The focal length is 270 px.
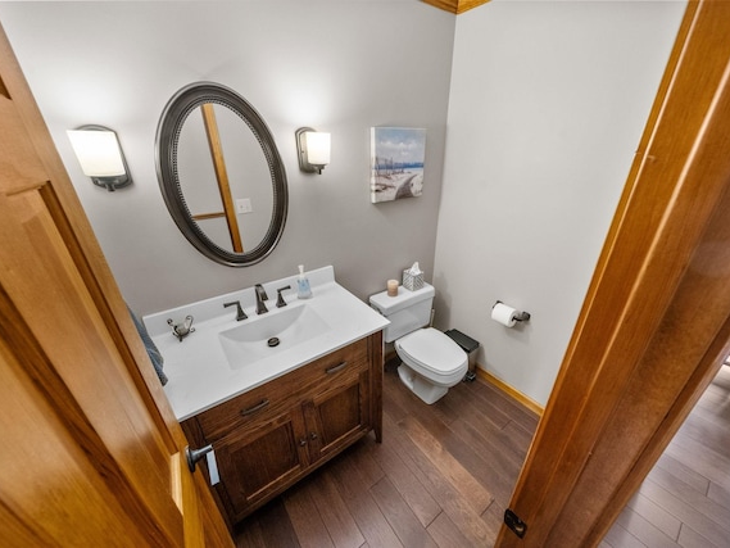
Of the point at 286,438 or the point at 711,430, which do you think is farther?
the point at 711,430

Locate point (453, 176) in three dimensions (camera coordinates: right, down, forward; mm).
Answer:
(602, -659, 1827)

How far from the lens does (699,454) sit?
142cm

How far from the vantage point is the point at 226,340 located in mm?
1251

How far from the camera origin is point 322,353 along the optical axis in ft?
3.63

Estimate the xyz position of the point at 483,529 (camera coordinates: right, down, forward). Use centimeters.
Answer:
(53, 114, 121)

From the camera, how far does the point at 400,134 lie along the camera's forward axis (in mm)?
1591

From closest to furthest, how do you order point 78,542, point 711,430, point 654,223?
point 78,542 → point 654,223 → point 711,430

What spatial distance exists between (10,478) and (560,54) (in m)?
1.92

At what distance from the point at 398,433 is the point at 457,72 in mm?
2207

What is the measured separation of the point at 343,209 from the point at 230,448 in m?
1.22

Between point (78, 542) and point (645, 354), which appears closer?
point (78, 542)

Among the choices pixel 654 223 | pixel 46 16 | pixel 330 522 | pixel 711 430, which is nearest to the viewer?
pixel 654 223

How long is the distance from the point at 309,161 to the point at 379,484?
1.64 meters

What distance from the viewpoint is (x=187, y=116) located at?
3.60 feet

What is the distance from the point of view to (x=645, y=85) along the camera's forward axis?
1.02 m

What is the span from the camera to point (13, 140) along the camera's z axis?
11.3 inches

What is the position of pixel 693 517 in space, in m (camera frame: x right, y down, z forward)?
(1.49, 1.10, 1.19)

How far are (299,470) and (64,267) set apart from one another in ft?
4.27

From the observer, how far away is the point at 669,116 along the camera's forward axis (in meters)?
0.32

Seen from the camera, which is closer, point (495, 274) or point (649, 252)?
point (649, 252)

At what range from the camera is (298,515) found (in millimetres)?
1288

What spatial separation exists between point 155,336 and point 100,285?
3.27ft
